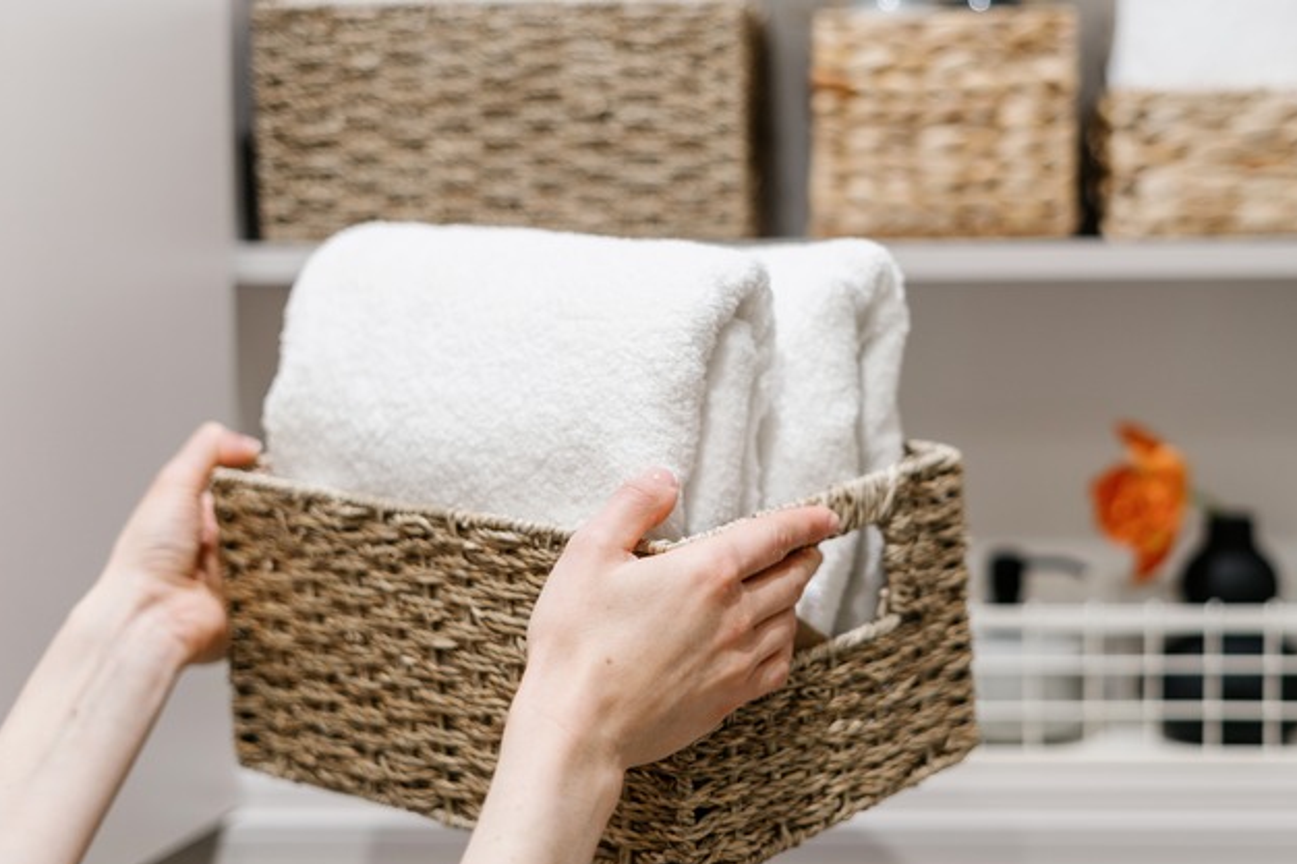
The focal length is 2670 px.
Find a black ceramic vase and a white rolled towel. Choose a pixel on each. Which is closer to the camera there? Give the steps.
Black ceramic vase: at (1231, 587), depth ≈ 166.8 cm
White rolled towel: at (525, 369), depth ≈ 120.2 cm
Comparison: 120.2 < 166.8
Answer: white rolled towel
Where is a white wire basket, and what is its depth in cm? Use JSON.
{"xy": [1175, 682], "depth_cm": 165.8}
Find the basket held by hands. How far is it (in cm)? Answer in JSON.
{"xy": [450, 659], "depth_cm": 122.5}
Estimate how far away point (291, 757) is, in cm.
130.7
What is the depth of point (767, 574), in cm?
118.9
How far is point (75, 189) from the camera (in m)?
1.422
